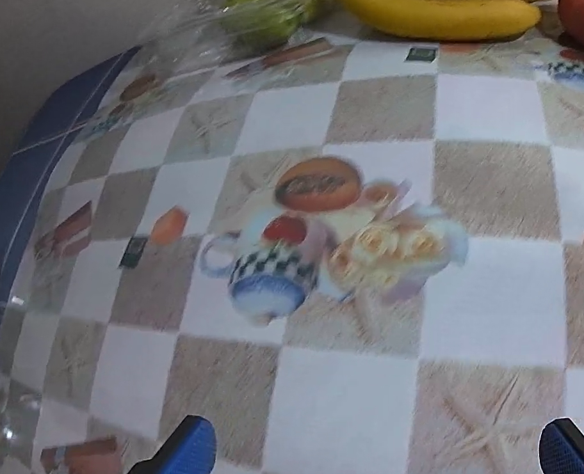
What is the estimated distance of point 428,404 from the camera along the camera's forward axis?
14.7 cm

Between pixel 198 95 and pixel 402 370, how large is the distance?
281 millimetres

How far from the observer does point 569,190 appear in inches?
6.53

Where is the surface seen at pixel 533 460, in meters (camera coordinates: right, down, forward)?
(0.095, 0.089, 0.117)

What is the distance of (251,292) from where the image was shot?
0.208 metres

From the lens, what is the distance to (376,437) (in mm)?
148

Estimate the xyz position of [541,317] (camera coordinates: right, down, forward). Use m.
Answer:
(0.109, 0.033, 0.145)

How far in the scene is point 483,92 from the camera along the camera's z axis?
0.709ft

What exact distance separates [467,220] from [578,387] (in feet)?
0.318

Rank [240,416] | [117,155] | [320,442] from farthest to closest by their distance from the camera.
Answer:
[117,155]
[240,416]
[320,442]

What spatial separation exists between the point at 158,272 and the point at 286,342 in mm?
105

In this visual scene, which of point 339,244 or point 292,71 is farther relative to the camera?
point 292,71

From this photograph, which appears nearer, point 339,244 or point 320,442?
point 320,442

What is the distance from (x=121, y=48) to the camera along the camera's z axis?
19.93 inches

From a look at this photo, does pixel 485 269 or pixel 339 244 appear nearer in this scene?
pixel 485 269

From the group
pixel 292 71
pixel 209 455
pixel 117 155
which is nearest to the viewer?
pixel 209 455

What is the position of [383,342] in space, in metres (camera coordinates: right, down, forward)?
(0.041, 0.047, 0.168)

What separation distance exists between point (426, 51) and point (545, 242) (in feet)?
0.568

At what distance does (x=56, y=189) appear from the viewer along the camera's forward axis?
1.170 feet

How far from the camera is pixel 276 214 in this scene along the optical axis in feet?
0.743

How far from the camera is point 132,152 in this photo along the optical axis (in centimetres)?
32.0

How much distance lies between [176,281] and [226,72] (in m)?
0.201

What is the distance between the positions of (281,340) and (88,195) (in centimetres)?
24.3
